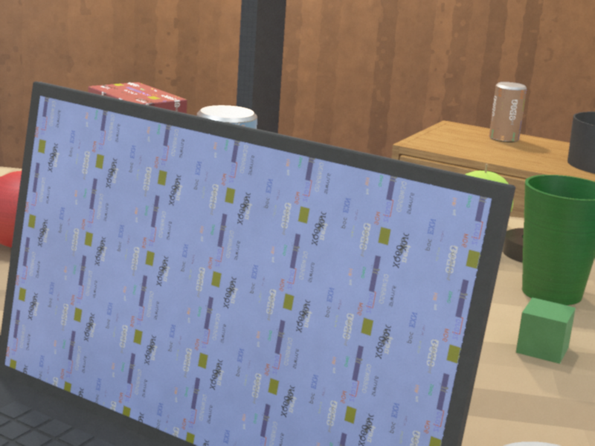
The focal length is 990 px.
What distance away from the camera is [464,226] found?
53.3 centimetres

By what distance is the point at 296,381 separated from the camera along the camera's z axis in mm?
592

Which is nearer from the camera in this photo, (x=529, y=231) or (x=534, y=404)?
(x=534, y=404)

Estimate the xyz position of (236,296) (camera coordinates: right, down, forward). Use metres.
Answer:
(-0.038, 0.046, 0.610)

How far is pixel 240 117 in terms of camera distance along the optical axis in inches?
42.00

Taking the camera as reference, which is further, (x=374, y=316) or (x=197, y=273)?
(x=197, y=273)

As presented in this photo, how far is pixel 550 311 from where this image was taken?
83.5cm

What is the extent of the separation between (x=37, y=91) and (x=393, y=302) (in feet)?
0.984

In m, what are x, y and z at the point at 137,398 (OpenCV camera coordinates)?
(-0.105, 0.116, 0.654)

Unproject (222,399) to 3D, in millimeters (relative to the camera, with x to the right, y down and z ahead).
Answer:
(-47, 111, 619)

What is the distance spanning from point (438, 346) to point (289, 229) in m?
0.113

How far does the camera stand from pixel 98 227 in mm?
664

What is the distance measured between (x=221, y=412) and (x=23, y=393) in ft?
0.535

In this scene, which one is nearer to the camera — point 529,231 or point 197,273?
point 197,273

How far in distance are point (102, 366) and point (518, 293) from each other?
0.461 m

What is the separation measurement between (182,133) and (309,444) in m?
0.208

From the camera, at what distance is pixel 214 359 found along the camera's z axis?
2.038ft

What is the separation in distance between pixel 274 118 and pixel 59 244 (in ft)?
6.673

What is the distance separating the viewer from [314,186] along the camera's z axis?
1.898 feet

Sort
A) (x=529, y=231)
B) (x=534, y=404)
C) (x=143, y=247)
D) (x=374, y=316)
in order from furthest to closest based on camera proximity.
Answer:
(x=529, y=231)
(x=534, y=404)
(x=143, y=247)
(x=374, y=316)

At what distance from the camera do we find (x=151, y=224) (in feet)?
2.103

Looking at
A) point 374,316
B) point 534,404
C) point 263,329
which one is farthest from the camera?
point 534,404

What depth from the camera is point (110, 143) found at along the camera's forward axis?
655 millimetres
